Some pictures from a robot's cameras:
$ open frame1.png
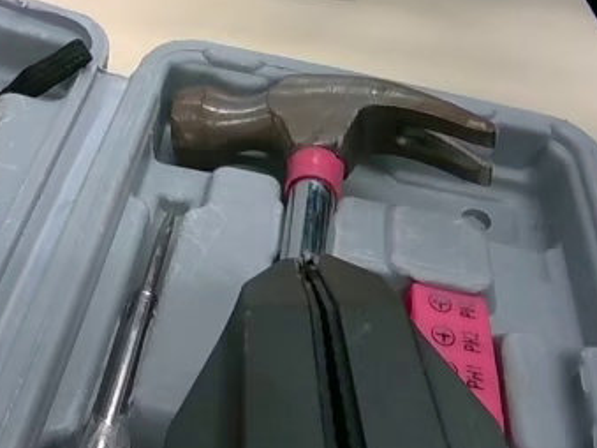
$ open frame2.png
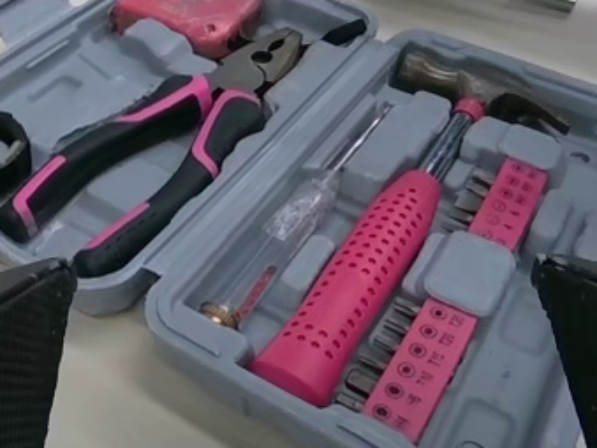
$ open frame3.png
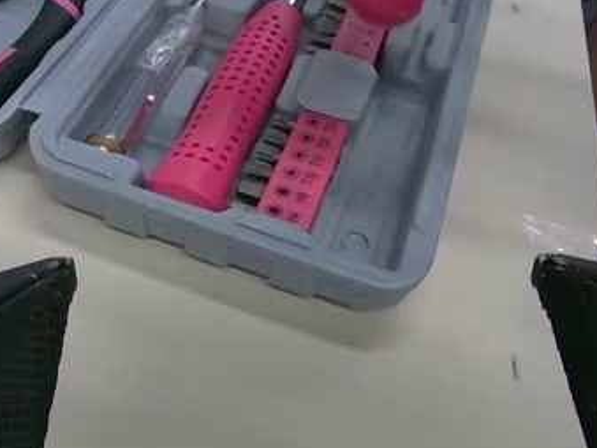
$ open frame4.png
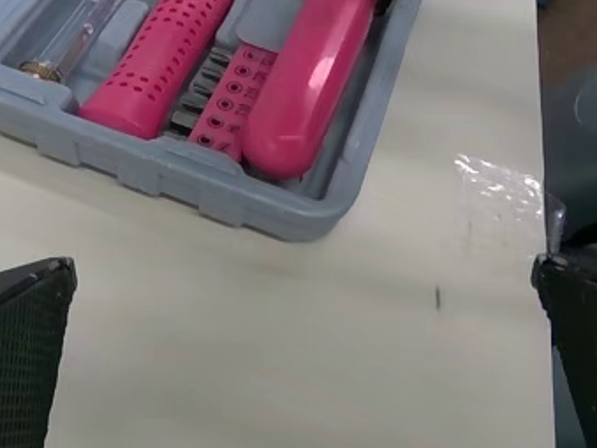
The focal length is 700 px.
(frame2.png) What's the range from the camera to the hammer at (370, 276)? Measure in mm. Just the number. 205
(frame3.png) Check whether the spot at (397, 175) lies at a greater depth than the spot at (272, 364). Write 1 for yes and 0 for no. 1
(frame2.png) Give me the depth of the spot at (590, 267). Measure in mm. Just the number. 93
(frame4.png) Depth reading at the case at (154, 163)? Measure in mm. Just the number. 173
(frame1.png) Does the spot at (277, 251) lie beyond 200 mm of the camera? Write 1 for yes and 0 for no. 0
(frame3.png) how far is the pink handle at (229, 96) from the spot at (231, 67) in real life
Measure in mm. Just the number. 13
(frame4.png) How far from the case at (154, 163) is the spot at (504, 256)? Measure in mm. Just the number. 99
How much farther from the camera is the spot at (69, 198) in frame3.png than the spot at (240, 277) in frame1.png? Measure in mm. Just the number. 58
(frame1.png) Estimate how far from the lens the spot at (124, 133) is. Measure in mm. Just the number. 144
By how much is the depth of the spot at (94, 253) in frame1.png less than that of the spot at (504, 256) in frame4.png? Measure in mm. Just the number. 73
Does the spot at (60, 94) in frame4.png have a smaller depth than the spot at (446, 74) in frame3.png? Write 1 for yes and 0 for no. 1
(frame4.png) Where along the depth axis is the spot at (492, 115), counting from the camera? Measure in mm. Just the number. 224
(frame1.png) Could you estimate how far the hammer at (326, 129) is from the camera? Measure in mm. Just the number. 159
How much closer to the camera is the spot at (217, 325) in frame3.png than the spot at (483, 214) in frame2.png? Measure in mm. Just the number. 60
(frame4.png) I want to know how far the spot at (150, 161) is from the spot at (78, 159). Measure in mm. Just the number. 23
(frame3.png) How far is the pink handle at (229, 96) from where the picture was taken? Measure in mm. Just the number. 209
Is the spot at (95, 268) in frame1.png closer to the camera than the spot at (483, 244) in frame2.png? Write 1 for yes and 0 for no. 1
